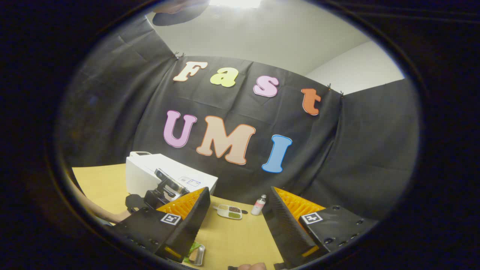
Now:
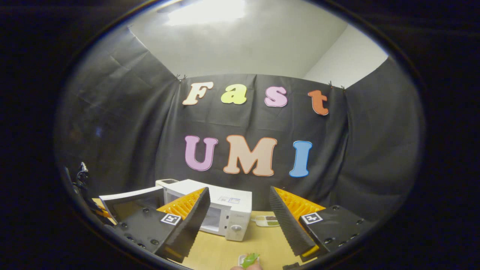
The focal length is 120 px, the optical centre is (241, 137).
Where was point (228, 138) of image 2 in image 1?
[207, 118]
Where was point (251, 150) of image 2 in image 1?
[227, 135]
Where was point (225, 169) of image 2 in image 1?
[198, 149]
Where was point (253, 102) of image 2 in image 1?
[241, 87]
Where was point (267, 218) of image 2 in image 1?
[230, 208]
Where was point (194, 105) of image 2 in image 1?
[183, 82]
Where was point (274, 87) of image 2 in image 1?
[267, 76]
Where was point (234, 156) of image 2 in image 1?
[209, 137]
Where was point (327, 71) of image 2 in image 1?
[329, 75]
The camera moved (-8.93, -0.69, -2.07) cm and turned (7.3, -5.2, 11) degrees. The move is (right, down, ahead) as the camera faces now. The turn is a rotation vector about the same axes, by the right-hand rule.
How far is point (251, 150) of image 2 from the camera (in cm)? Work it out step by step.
In image 1: (227, 135)
Lens distortion: small
Without the rotation = (227, 135) rotated by (-7.3, 5.2, -11) degrees = (239, 152)
Shift in x = 239 - 251 = -12 px
Pixels from centre = 239 - 241 = -2 px
Depth = (focal length × move right - pixels from centre × move ahead) / shift = (120 × (-8.93) - (-2) × (-2.07)) / (-12) = (-1071.6 - 4.14) / (-12) = -1075.74 / (-12) = 89.6 cm
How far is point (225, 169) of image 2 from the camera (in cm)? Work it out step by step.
In image 1: (198, 149)
Lens distortion: too large to triangulate
Estimated depth ≈ 84.8 cm
